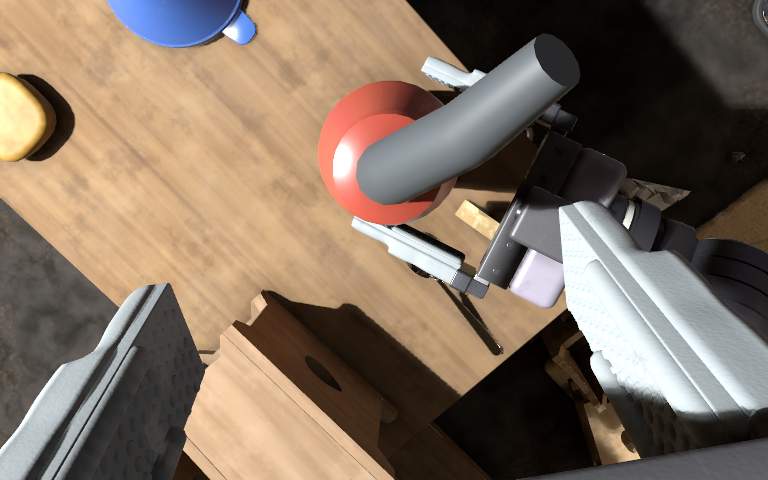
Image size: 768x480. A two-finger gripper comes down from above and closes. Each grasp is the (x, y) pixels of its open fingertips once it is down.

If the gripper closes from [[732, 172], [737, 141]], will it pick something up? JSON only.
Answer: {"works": true}

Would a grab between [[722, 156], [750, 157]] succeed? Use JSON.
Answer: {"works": true}

